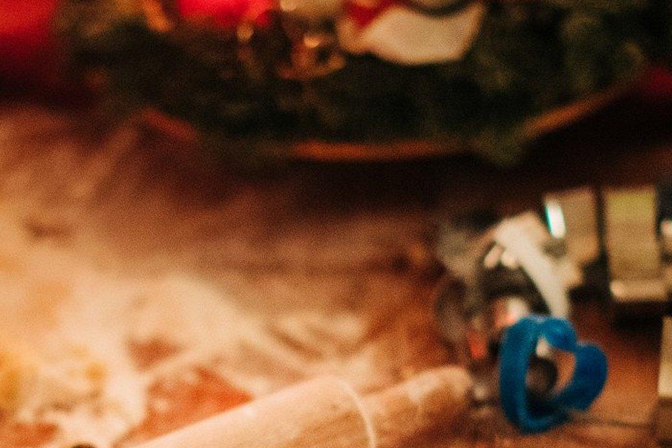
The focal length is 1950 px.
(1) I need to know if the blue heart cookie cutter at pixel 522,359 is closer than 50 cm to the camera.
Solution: No.
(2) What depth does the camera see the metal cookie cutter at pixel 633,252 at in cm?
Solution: 90.8
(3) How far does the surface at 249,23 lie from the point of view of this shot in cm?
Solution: 97.8
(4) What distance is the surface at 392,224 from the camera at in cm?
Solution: 101.9
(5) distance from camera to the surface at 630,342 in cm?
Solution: 90.8
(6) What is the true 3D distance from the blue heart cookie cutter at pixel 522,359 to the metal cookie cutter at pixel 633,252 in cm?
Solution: 10.6
